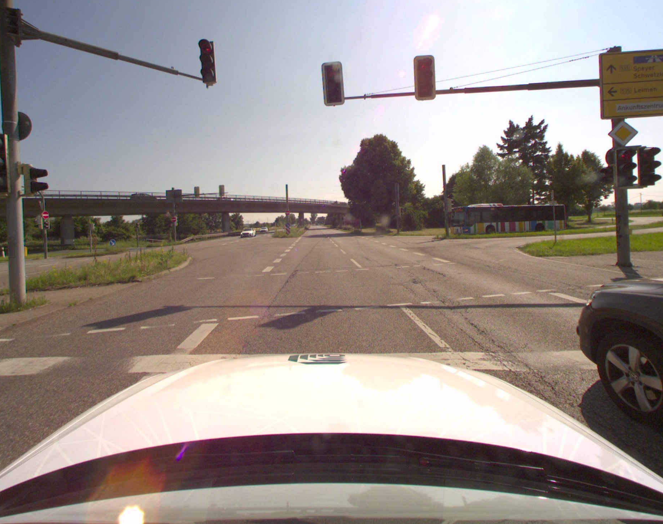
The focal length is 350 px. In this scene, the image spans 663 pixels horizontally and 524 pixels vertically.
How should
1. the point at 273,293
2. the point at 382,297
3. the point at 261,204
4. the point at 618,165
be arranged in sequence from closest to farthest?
the point at 382,297 < the point at 273,293 < the point at 618,165 < the point at 261,204

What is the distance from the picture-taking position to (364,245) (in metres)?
24.7

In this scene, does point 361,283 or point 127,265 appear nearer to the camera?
point 361,283

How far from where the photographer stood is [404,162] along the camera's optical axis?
49.7 metres

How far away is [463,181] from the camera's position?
157 ft

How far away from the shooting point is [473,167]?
149 feet

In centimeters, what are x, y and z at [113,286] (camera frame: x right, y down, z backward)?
(-589, 64, -918)

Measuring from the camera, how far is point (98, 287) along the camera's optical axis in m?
9.07

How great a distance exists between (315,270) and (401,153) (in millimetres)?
44084

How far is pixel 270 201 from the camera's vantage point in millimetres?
75092

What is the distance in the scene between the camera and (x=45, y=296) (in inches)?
284

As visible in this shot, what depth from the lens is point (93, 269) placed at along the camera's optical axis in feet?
33.6

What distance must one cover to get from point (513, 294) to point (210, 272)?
8.65m

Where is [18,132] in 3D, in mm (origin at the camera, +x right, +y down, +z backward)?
(-6409, -2596, -6513)

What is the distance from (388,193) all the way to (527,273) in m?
42.5

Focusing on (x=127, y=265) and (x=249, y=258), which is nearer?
(x=127, y=265)

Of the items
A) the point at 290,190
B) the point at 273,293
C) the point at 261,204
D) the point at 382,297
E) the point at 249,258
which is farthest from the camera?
the point at 261,204

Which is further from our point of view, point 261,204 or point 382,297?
point 261,204

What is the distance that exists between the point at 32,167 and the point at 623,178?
1546 cm

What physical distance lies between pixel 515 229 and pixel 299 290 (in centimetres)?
3241

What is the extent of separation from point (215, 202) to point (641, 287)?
215 feet

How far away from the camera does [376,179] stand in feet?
167

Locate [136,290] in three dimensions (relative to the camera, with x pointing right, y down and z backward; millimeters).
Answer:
(-4838, 698, -8470)
